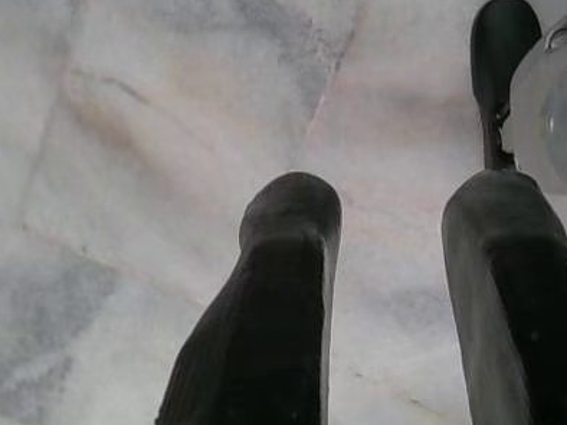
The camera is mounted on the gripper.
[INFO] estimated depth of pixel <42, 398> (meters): 0.723
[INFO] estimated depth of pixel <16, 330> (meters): 0.703
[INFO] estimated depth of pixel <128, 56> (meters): 0.588
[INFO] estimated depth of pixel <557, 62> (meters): 0.245
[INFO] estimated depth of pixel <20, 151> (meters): 0.641
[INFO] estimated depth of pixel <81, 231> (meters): 0.653
